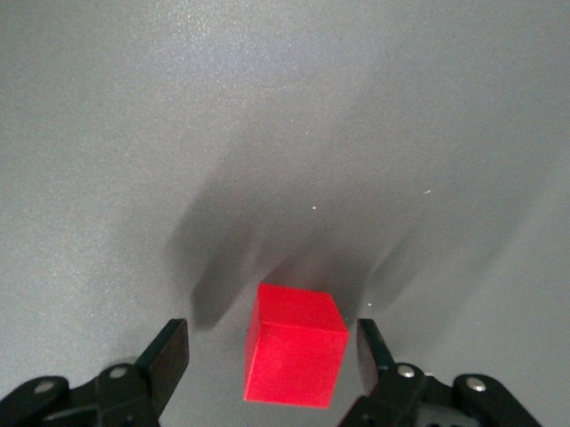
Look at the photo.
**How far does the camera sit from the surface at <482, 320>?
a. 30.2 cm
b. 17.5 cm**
b

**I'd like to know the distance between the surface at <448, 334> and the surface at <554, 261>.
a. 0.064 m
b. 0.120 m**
a

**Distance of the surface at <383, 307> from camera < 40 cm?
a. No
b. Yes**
b

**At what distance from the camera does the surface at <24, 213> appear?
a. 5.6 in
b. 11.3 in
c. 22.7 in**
a

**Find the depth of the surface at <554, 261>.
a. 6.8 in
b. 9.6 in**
a

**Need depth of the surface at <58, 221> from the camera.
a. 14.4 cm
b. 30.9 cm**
a

